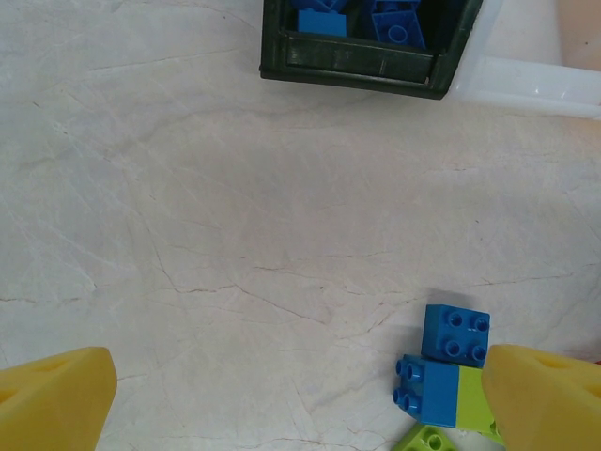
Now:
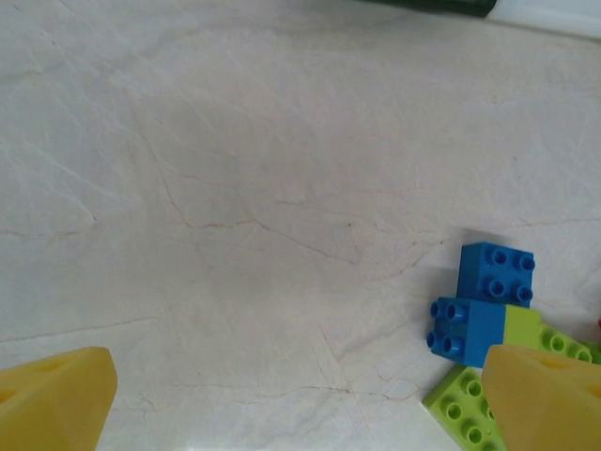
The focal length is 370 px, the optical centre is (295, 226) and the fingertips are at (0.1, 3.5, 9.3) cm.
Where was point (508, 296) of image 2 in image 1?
[464, 355]
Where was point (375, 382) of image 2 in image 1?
[344, 435]
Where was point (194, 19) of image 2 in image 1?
[185, 106]
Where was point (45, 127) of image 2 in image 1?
[56, 206]
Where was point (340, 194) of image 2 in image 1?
[313, 260]
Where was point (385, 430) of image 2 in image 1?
out of view
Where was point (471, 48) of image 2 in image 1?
[435, 121]
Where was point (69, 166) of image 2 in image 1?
[75, 240]
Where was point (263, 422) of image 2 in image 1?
out of view
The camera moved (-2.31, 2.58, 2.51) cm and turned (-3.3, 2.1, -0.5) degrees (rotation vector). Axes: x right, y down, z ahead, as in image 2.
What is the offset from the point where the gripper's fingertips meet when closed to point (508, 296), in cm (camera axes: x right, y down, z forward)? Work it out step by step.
Same point in image 1: (464, 355)
Lens distortion: small
Without the rotation = (464, 355) rotated by (3.3, -2.1, 0.5) degrees = (444, 331)
Disparity in x = 444 - 508 = -64 px
Pixels from centre = 444 - 295 = 149 px
Depth = (focal length * move right - pixels from centre * move ahead) / disparity = (370 * (-2.31) - 149 * 2.51) / (-64) = (-854.7 - 373.99) / (-64) = -1228.69 / (-64) = 19.2 cm
Right of the camera ≈ 11.2 cm
Down from the camera ≈ 3.7 cm
From the fingertips = (right, down, depth) - fingertips = (11.2, 3.7, 19.2) - (0.1, 3.5, 9.3) = (11.1, 0.2, 9.9) cm
Between the fingers? no
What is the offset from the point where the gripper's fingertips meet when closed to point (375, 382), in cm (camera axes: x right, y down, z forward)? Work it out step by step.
Same point in image 1: (344, 435)
Lens distortion: small
Without the rotation = (344, 435) rotated by (3.3, -2.1, 0.5) degrees = (327, 407)
Disparity in x = 327 - 375 = -48 px
Pixels from centre = 327 - 295 = 32 px
Depth = (focal length * move right - pixels from centre * move ahead) / disparity = (370 * (-2.31) - 32 * 2.51) / (-48) = (-854.7 - 80.32) / (-48) = -935.02 / (-48) = 19.5 cm
Right of the camera = (x - centre x) * depth / focal length = (375 - 295) * 19.5 / 370 = 4.2 cm
Down from the camera = (y - centre y) * depth / focal length = (382 - 226) * 19.5 / 370 = 8.2 cm
From the fingertips = (right, down, depth) - fingertips = (4.2, 8.2, 19.5) - (0.1, 3.5, 9.3) = (4.1, 4.7, 10.2) cm
Between the fingers? no
